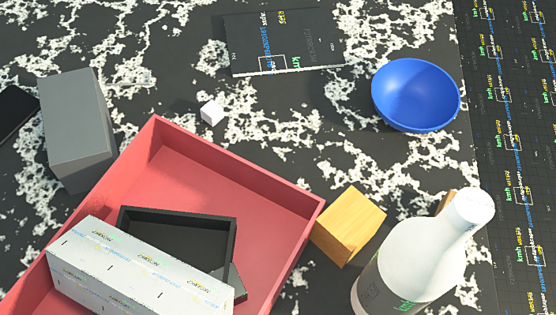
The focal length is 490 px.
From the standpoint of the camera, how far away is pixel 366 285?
1.813 ft

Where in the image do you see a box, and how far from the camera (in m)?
(141, 288), 0.515 m

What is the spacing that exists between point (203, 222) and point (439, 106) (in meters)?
0.407

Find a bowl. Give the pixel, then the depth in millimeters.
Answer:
(415, 95), 794 millimeters

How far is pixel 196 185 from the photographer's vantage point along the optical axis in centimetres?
69.7

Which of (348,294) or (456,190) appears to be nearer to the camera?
(348,294)

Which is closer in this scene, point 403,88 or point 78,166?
point 78,166

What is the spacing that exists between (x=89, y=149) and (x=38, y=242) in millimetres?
149

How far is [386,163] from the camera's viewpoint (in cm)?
73.6

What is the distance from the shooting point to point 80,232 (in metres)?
0.569

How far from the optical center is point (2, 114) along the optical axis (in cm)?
73.1

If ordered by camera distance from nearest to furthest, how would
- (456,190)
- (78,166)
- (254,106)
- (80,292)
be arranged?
1. (80,292)
2. (78,166)
3. (456,190)
4. (254,106)

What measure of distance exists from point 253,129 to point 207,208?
0.146m

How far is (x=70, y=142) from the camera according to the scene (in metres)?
0.624

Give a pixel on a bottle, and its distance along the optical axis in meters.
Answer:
(418,261), 0.439 meters

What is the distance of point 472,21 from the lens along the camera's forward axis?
2113 millimetres

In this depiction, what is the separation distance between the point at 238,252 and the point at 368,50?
41.5 centimetres

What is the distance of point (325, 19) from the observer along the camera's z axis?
857 mm

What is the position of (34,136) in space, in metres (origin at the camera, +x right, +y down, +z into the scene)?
(-0.363, -0.031, 0.725)

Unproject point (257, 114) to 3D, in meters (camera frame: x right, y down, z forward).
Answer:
(-0.033, -0.066, 0.765)

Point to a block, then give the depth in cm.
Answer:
(347, 226), 60.8 cm
